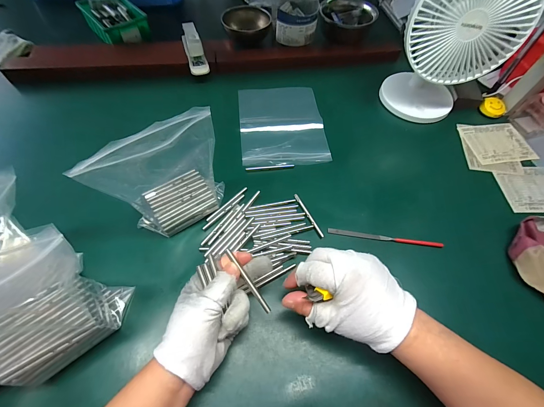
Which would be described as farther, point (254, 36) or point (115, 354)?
point (254, 36)

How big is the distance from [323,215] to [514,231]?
0.27 m

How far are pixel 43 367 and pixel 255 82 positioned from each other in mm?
528

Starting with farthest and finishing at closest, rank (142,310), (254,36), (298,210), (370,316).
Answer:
(254,36) > (298,210) > (142,310) > (370,316)

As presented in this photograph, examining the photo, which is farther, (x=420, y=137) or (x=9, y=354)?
(x=420, y=137)

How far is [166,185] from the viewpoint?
1.224 feet

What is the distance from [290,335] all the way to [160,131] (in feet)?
0.87

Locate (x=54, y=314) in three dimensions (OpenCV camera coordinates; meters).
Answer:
(-0.215, 0.110, 0.268)

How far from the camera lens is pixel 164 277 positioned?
34.5cm

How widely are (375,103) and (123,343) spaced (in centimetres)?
56.0

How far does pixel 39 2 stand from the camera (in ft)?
2.14

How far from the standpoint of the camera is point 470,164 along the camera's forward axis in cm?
46.7

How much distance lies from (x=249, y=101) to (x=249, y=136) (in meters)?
0.09

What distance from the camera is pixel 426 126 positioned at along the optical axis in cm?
50.2

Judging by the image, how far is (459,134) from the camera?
50.4 centimetres

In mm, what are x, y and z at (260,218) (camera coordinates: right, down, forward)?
(-16, 21, 385)

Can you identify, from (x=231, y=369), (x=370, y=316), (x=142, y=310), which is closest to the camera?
(x=370, y=316)

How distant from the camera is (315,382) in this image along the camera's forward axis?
29.1cm

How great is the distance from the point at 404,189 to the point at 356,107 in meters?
0.19

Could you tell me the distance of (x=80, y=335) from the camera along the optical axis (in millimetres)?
262

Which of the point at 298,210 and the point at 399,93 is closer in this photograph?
the point at 298,210

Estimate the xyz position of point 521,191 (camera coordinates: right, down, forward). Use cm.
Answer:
(40.5, -1.9, 43.9)

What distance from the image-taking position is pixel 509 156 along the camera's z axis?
475 millimetres
